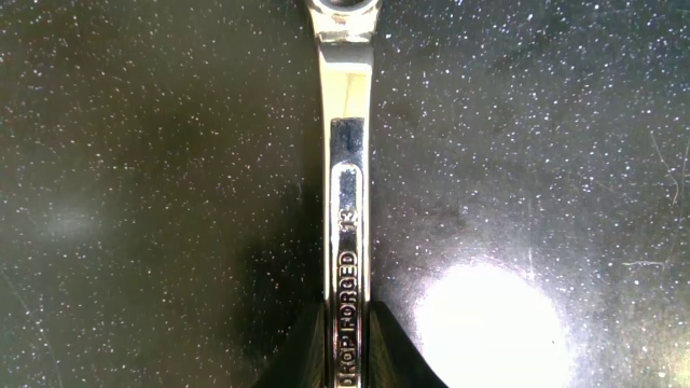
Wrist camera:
Tell me the distance between the camera and the wrench at (347,194).
Answer: Looks like 97 mm.
Can you tell how far the point at (618,87) is from the camera?
Answer: The point at (618,87) sits about 105 mm away.
Length of the straight line joining the wrench at (347,194) and the point at (431,334)?
Answer: About 48 mm, straight-line.
quick q: the point at (466,280) under 200 mm from the cam? True or false?
Answer: true
Estimate the camera's range to the point at (132,259).
Answer: Close to 101 mm.
